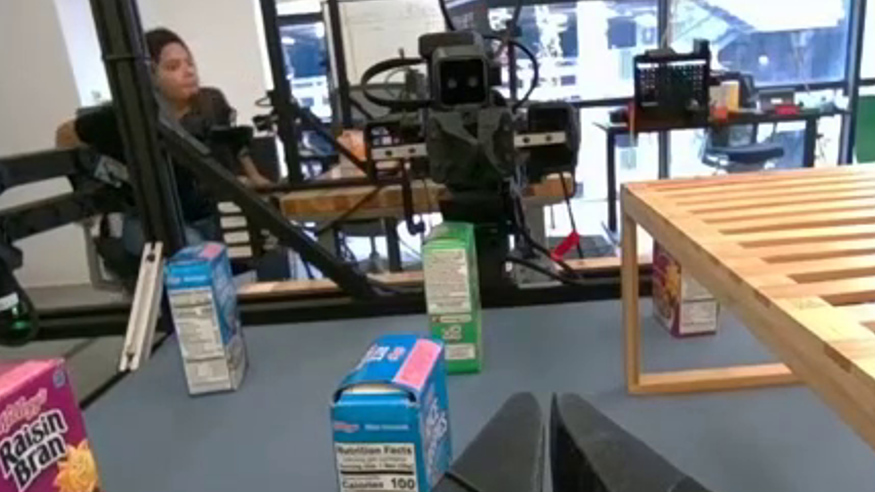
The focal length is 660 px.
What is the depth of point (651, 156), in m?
4.396
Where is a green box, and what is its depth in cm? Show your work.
Position in the image: (449, 243)
Edge pixels: (428, 300), (479, 296)
Size in the image = sqrt((479 - 428)**2 + (300 - 296)**2) = 51 px
True size ~ 4.4 cm
Distance from the camera = focal length * true size / size in the image = 660 * 4.4 / 51 = 56.9 cm
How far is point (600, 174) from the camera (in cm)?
437.7
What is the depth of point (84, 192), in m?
0.769
